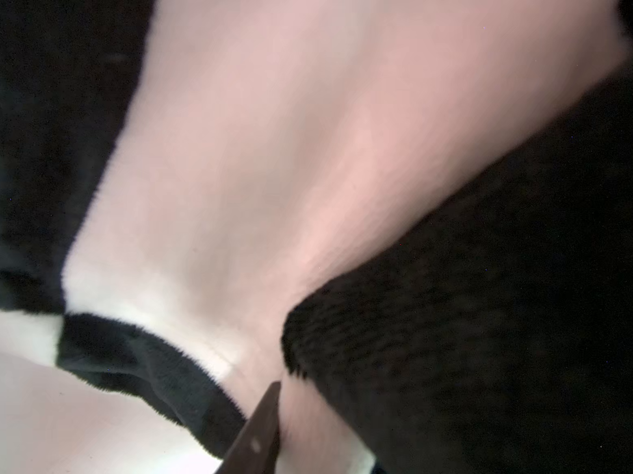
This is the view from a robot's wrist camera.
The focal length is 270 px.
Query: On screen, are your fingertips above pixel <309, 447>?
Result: yes
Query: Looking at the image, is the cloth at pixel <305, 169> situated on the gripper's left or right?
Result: left
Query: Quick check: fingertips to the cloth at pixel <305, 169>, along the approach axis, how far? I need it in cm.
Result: about 1.3cm
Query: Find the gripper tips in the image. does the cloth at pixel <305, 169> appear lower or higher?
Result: higher
